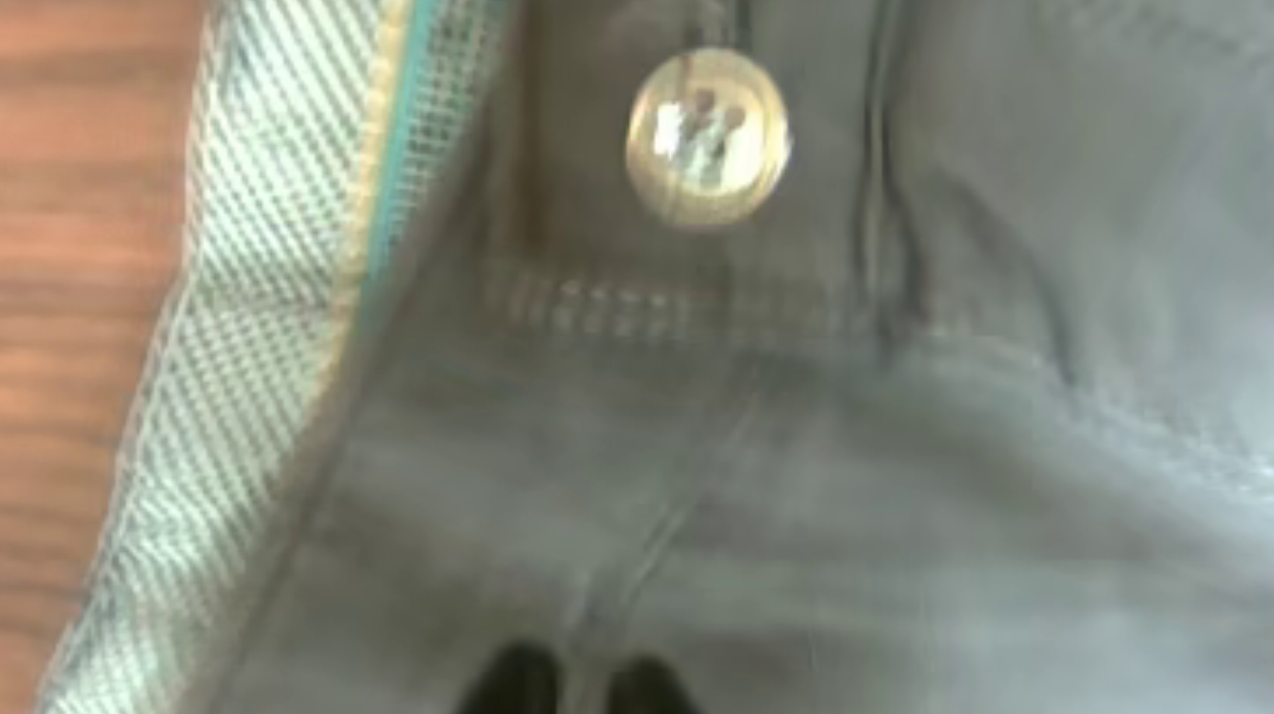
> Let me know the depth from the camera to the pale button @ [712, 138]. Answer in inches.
around 4.8in
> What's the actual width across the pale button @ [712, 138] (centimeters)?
around 1.7cm
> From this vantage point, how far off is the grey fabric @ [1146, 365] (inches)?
around 4.8in
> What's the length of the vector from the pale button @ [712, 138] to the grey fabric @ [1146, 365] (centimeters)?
around 5.3cm
